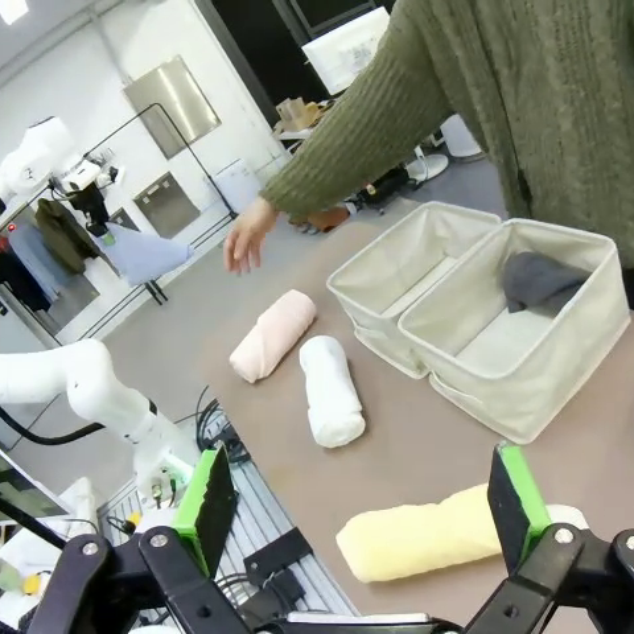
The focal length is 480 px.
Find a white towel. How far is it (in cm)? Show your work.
Pixel: (337, 422)
Endpoints: (307, 396), (352, 386)
Apparent size = √((352 - 307)² + (396 - 386)²) = 46 px
True size ≈ 7.5 cm
Depth = focal length · true size / apparent size = 480 · 7.5 / 46 = 78.3 cm
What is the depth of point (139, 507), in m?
1.059
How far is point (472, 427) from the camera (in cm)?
67.2
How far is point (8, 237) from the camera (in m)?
3.303
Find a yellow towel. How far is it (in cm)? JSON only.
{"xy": [398, 542], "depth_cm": 51.4}
